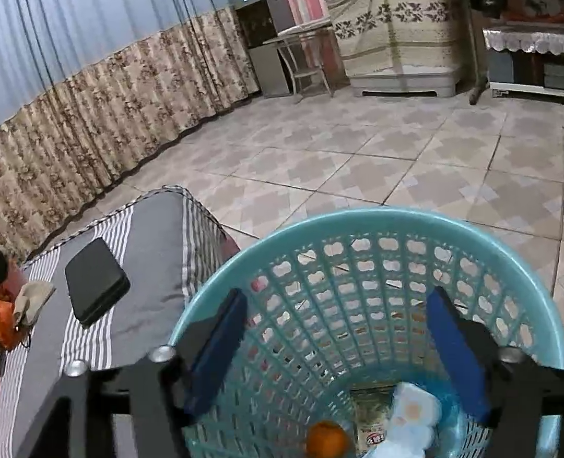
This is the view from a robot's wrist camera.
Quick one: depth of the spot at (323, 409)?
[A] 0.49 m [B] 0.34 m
B
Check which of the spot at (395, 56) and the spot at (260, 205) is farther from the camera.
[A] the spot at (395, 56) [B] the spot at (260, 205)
A
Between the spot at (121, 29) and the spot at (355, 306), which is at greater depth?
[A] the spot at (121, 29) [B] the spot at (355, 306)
A
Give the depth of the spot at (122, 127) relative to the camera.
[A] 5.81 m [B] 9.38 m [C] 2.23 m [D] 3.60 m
C
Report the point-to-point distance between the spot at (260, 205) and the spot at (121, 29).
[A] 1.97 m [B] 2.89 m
A
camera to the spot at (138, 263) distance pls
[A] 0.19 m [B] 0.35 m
B
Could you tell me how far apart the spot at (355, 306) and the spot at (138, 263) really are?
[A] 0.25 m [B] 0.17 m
A
